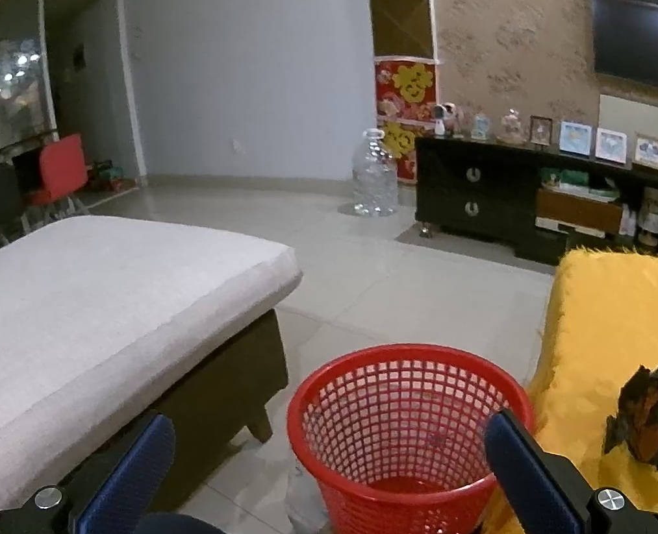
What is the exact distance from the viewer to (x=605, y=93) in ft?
4.470

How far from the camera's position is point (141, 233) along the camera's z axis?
2.335ft

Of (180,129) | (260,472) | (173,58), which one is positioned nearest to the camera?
(260,472)

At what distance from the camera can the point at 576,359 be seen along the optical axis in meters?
0.367

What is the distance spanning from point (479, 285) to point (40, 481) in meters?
1.318

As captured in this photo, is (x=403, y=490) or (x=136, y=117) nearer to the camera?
(x=403, y=490)

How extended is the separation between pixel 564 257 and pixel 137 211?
9.155ft

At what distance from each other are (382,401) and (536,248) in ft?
4.264

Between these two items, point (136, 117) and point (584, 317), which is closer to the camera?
point (584, 317)

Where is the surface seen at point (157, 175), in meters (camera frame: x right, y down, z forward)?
(-1.573, -0.874, 3.418)

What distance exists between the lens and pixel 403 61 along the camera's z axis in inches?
71.93

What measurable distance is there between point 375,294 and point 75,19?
14.719 ft

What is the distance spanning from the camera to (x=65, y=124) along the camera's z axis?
3.970 m

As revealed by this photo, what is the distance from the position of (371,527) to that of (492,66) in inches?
76.27

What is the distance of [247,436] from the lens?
787 mm

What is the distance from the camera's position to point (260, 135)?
2593mm

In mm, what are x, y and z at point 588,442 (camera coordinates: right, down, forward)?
(223, 144, 267)

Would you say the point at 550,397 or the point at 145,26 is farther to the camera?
the point at 145,26

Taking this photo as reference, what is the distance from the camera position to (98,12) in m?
2.908

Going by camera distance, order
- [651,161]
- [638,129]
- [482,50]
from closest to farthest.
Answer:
1. [651,161]
2. [638,129]
3. [482,50]

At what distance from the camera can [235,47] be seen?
2.376 m

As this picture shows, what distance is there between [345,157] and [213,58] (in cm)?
126.9

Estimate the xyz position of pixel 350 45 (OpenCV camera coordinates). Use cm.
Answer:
(11.7, -122.8, 197.0)
